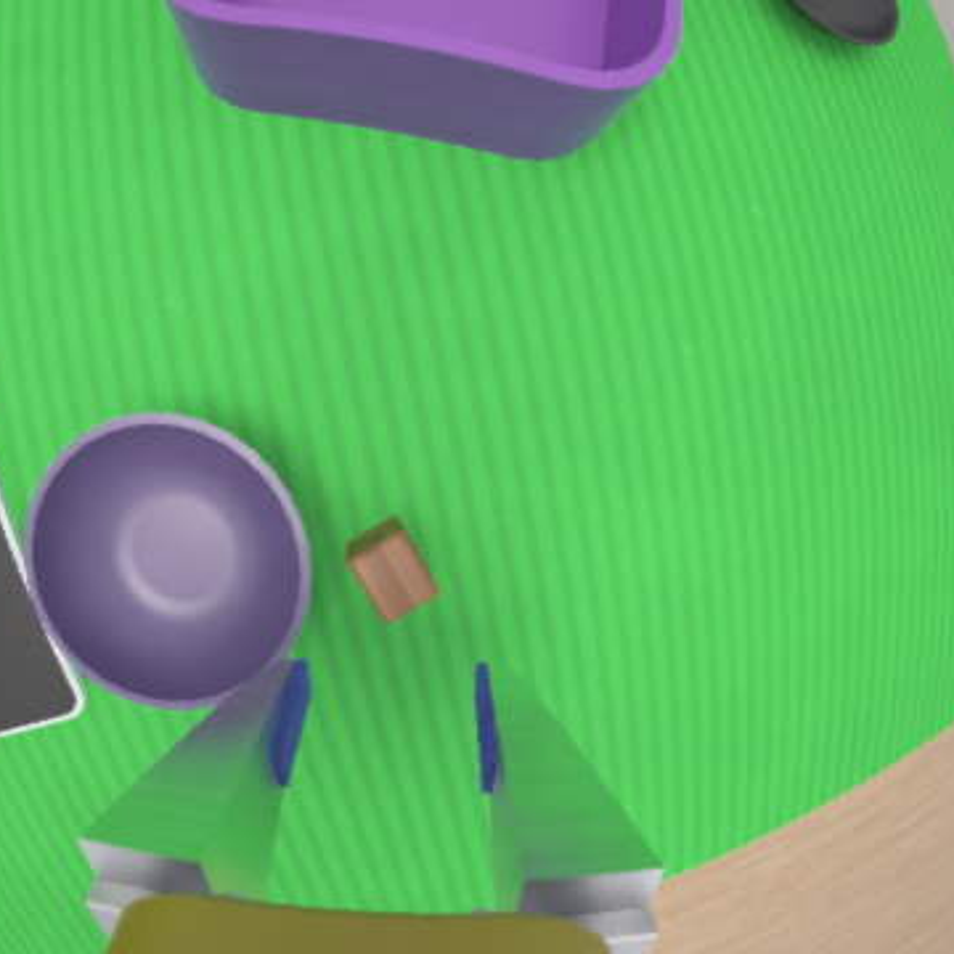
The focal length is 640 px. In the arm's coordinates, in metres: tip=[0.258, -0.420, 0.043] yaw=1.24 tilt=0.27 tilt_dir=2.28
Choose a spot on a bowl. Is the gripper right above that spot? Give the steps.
Bowl: pixel (165, 560)
Spot straight below the gripper: (378, 603)
Gap right in the picture: about -0.072 m
Gap up in the picture: about 0.015 m
Picture right, in the arm's axes = (cos(yaw), sin(yaw)) = (cos(1.24), sin(1.24)) = (0.325, 0.946)
Picture up, in the arm's axes = (-sin(yaw), cos(yaw)) = (-0.946, 0.325)
Move = gap right * picture right + gap up * picture up = -0.072 * (0.325, 0.946) + 0.015 * (-0.946, 0.325) = (-0.038, -0.063) m
New position = tip + move = (0.258, -0.420) + (-0.038, -0.063) = (0.220, -0.483) m
Length of the move = sqrt((-0.038)^2 + (-0.063)^2) = 0.074 m
Lined up (within 0.02 m)? 0.074 >= 0.02, so no
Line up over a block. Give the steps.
Block: pixel (390, 571)
Spot straight below the gripper: (378, 603)
Gap right in the picture: about 0.002 m
Gap up in the picture: about 0.019 m
Picture right, in the arm's axes = (cos(yaw), sin(yaw)) = (cos(1.24), sin(1.24)) = (0.325, 0.946)
Picture up, in the arm's axes = (-sin(yaw), cos(yaw)) = (-0.946, 0.325)
Move = gap right * picture right + gap up * picture up = 0.002 * (0.325, 0.946) + 0.019 * (-0.946, 0.325) = (-0.017, 0.008) m
New position = tip + move = (0.258, -0.420) + (-0.017, 0.008) = (0.241, -0.412) m
Length of the move = sqrt((-0.017)^2 + 0.008^2) = 0.019 m
Lined up to begin with (within 0.02 m)? 0.019 < 0.02, so yes
